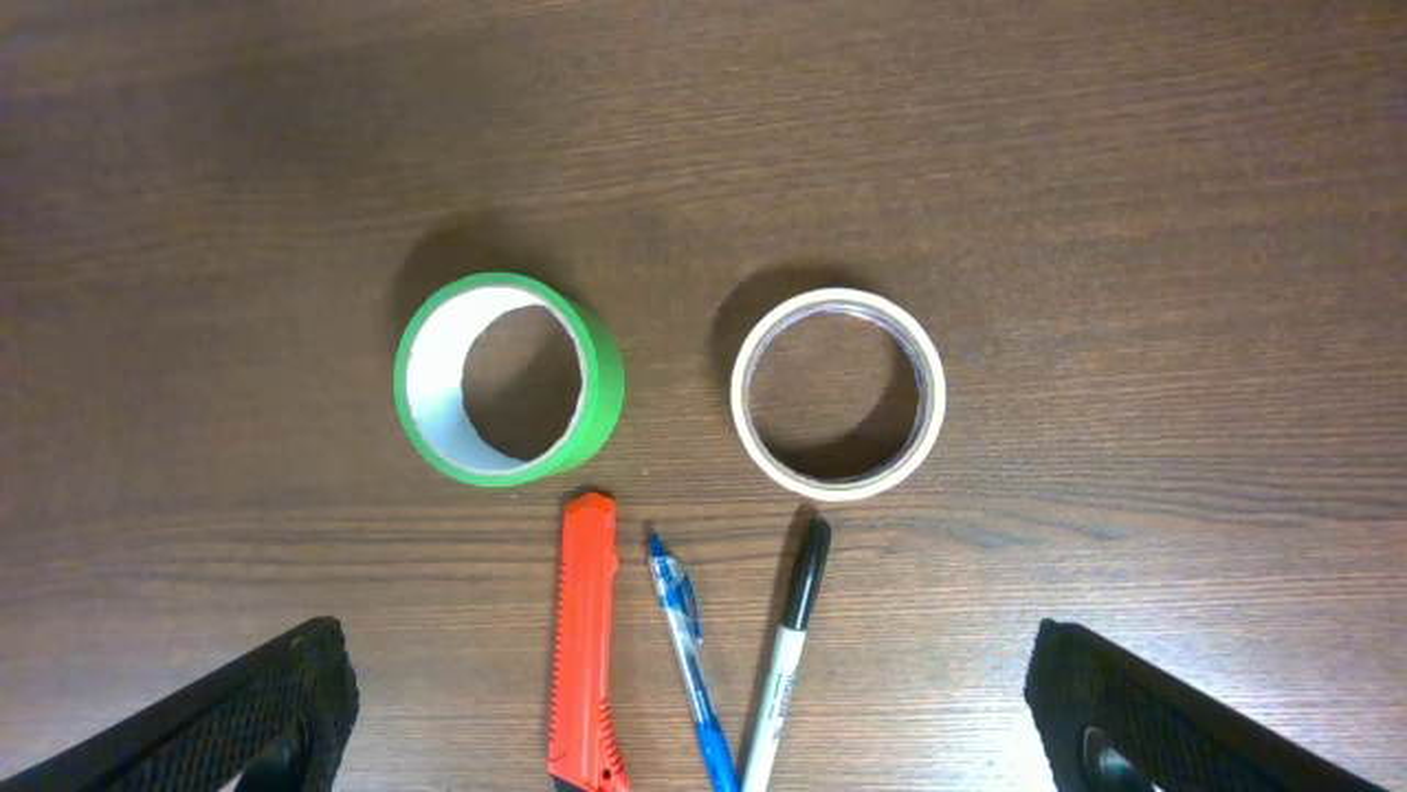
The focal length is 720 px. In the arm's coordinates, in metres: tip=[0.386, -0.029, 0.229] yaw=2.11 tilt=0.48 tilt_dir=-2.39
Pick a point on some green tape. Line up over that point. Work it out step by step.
Green tape: at (467, 306)
Spot straight below the gripper: (755, 488)
Offset right in the image ≈ -0.126 m
Offset up in the image ≈ 0.081 m
Image right, in the arm's axes = (cos(yaw), sin(yaw)) = (cos(2.11), sin(2.11)) = (-0.513, 0.858)
Image up, in the arm's axes = (-sin(yaw), cos(yaw)) = (-0.858, -0.513)
Move = offset right × image right + offset up × image up = -0.126 × (-0.513, 0.858) + 0.081 × (-0.858, -0.513) = (-0.005, -0.150) m
New position = tip + move = (0.386, -0.029) + (-0.005, -0.150) = (0.381, -0.179) m
Length of the move = √((-0.005)² + (-0.150)²) = 0.150 m
Lined up before the move (within 0.02 m)? 0.150 ≥ 0.02, so no
